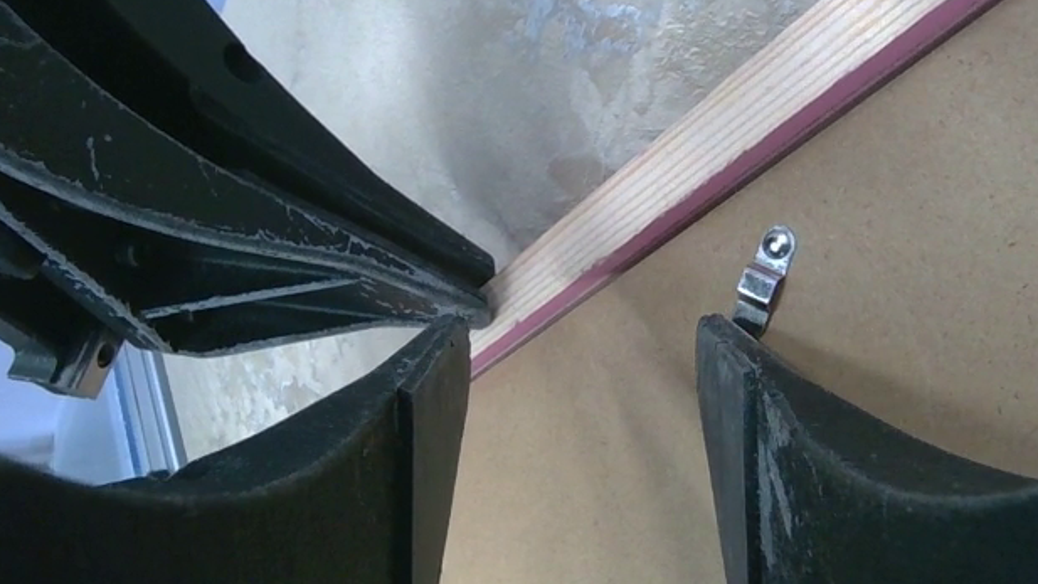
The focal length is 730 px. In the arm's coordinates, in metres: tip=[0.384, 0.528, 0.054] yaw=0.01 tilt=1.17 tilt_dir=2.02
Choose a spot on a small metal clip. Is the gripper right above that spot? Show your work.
Small metal clip: pixel (757, 290)
Spot straight below the gripper: (657, 327)
Error right in the picture: about 0.027 m
Error up in the picture: about 0.008 m
Picture right, in the arm's axes = (cos(yaw), sin(yaw)) = (cos(0.01), sin(0.01)) = (1.000, 0.010)
Picture up, in the arm's axes = (-sin(yaw), cos(yaw)) = (-0.010, 1.000)
Move = error right * picture right + error up * picture up = 0.027 * (1.000, 0.010) + 0.008 * (-0.010, 1.000) = (0.027, 0.008) m
New position = tip + move = (0.384, 0.528) + (0.027, 0.008) = (0.411, 0.536) m
Distance to move = sqrt(0.027^2 + 0.008^2) = 0.028 m
Lined up (within 0.02 m)? 0.028 >= 0.02, so no
